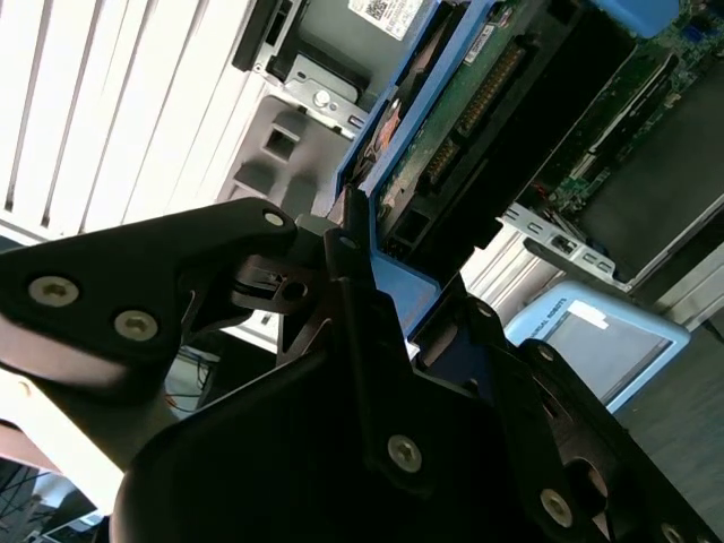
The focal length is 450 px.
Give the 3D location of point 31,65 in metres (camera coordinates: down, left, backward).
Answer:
(-0.195, 0.316, -0.424)

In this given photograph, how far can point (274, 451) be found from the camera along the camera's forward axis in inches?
2.50

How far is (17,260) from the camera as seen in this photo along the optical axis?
68 mm

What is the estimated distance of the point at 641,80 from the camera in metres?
0.355

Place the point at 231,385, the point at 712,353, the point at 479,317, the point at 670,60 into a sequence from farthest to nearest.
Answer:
the point at 712,353 → the point at 231,385 → the point at 670,60 → the point at 479,317

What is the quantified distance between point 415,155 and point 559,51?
0.048 metres

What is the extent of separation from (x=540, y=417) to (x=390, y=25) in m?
0.253

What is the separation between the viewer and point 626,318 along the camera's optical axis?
1.768 ft

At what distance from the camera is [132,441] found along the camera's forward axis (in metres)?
0.063

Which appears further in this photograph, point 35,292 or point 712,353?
point 712,353

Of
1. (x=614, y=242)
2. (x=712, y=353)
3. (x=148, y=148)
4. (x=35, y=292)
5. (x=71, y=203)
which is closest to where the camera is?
(x=35, y=292)

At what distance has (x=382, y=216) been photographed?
0.149 metres

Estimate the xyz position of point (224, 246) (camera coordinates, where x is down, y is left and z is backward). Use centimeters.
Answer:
(-0.5, 2.8, -9.3)

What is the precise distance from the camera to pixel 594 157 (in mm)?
445

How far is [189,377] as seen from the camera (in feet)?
5.089

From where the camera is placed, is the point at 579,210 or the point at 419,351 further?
the point at 579,210

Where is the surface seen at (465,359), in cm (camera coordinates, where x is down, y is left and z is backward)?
(2.3, -2.6, -11.2)

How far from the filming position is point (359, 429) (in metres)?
0.066

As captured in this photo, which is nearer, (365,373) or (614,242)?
(365,373)

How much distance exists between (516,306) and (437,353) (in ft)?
1.553

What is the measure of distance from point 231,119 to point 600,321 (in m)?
0.485

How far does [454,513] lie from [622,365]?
62.9 cm

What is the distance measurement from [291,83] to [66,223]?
1.274 ft
